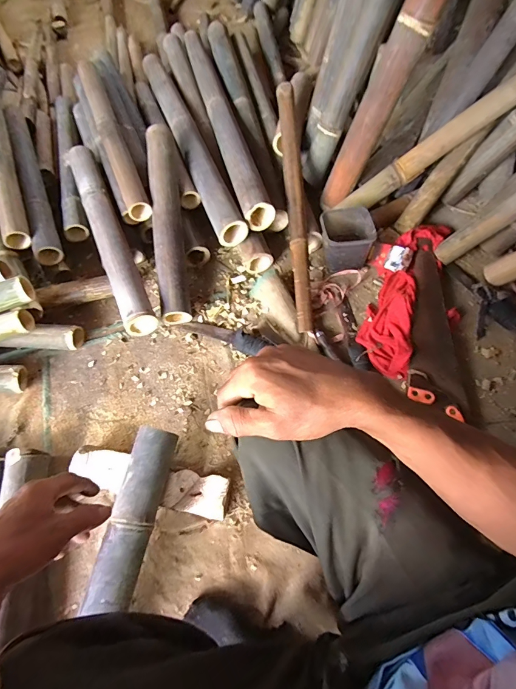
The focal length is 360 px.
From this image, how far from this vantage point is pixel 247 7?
158.0 cm

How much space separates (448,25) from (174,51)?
0.873m

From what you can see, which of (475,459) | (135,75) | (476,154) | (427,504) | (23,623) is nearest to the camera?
(475,459)

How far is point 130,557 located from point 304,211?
2.582ft

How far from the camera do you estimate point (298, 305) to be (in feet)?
2.722

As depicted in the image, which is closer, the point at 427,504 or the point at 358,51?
the point at 427,504

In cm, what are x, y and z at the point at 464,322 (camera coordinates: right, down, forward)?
(46.1, -5.0, 81.5)

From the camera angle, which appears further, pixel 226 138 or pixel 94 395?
pixel 226 138

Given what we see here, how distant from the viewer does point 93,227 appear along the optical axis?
897mm

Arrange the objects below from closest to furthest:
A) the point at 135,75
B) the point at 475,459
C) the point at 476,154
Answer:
1. the point at 475,459
2. the point at 476,154
3. the point at 135,75

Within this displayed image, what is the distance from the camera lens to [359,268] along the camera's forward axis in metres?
0.875

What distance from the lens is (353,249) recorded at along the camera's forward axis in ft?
2.708

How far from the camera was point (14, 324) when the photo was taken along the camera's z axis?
78.2 cm

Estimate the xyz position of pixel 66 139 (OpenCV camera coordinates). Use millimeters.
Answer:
(-587, -628, 1116)

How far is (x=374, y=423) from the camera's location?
294mm

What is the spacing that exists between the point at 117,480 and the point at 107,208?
0.643 meters

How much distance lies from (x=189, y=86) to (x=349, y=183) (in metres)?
0.675

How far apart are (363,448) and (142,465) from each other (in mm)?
422

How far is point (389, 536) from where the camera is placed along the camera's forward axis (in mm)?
326

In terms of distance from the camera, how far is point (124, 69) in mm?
1384

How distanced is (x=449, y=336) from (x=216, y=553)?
0.636 metres

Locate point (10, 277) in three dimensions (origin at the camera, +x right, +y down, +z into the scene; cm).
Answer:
(-53.9, -14.6, 79.4)

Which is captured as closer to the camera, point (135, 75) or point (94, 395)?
point (94, 395)
